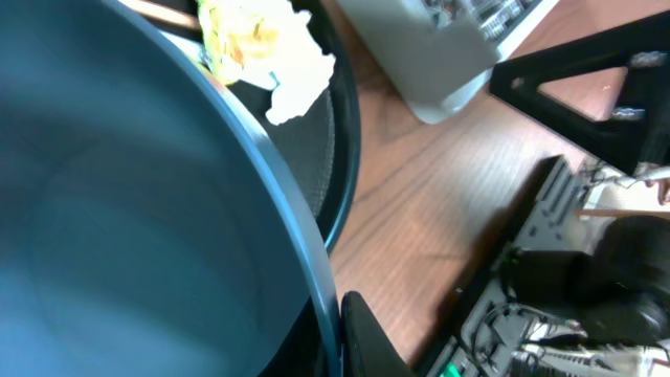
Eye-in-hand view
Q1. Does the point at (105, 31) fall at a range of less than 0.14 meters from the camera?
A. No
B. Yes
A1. B

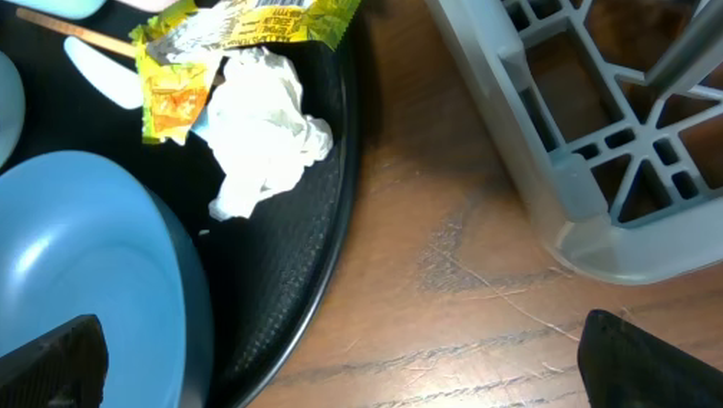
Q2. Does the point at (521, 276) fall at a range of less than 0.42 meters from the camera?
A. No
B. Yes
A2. B

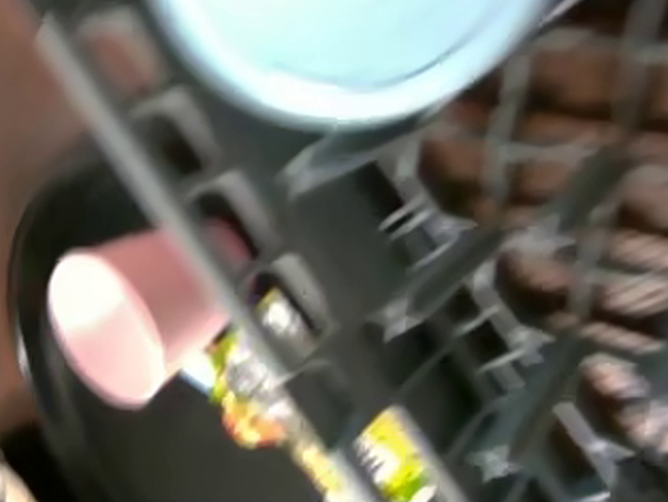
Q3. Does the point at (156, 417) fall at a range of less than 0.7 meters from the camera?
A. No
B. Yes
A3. B

